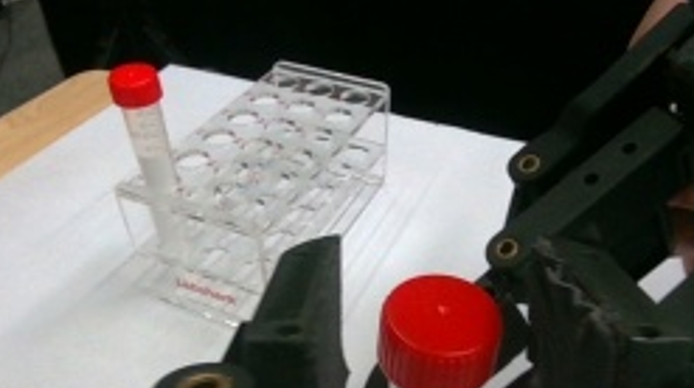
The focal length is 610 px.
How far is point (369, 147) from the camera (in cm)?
40.5
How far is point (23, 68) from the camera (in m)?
1.840
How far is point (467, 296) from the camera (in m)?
0.103
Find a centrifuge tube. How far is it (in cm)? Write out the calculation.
Location: (136, 91)
Edge pixels: (127, 63), (172, 199)
Apparent span = sqrt((172 - 127)**2 + (199 - 63)**2) = 143 px
True span ~ 6.5 cm
Depth = focal length * true span / apparent span = 610 * 6.5 / 143 = 27.7 cm
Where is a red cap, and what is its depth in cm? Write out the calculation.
Location: (442, 319)
Edge pixels: (380, 337), (501, 337)
Apparent span = 501 - 380 = 121 px
True span ~ 1.9 cm
Depth = focal length * true span / apparent span = 610 * 1.9 / 121 = 9.6 cm
